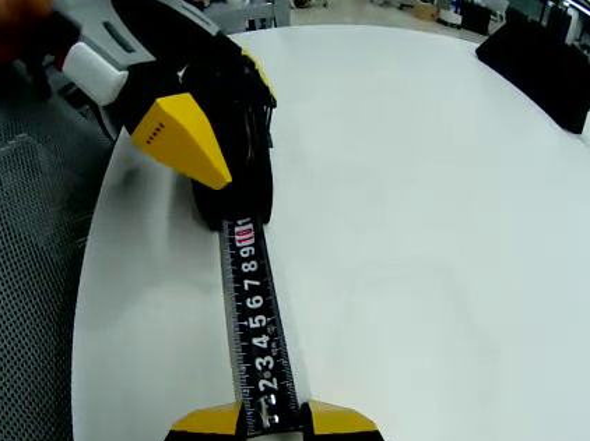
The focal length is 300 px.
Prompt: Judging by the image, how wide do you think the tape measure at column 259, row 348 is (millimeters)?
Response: roughly 24 millimeters

